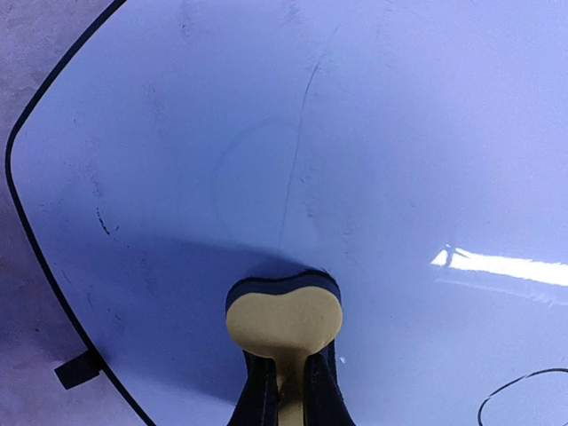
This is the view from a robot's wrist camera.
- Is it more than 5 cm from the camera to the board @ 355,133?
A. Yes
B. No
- A
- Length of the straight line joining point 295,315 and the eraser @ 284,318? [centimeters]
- 0.3 cm
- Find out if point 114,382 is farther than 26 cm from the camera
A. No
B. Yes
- A
